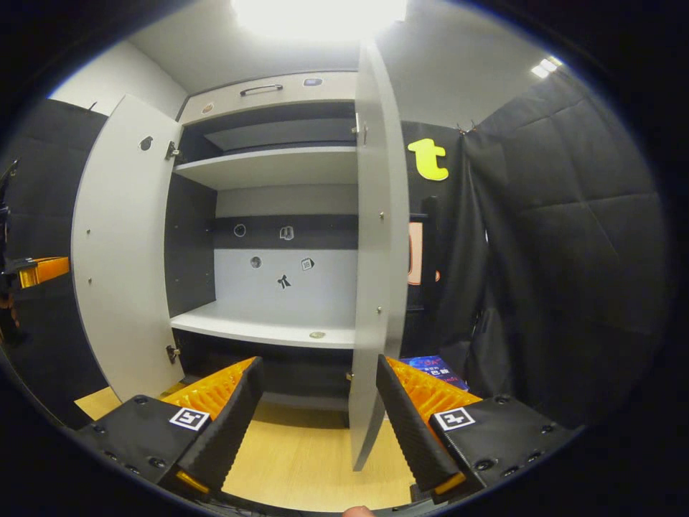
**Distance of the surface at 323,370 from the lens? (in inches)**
23.4 inches

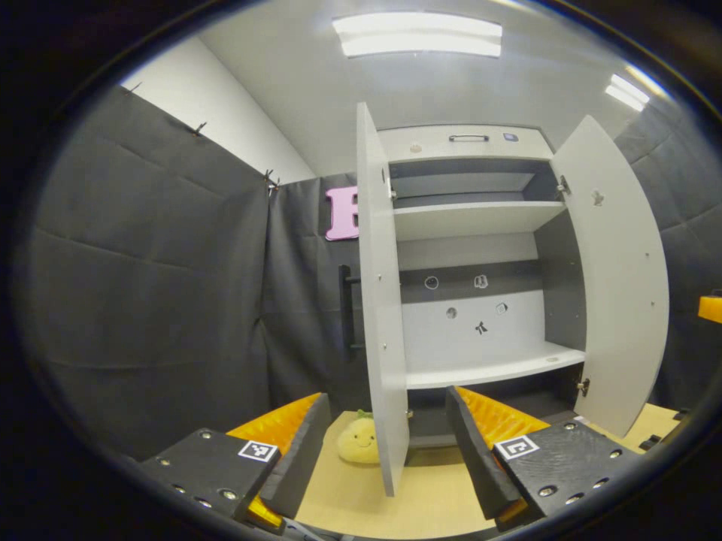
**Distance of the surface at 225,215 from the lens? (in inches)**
22.4 inches

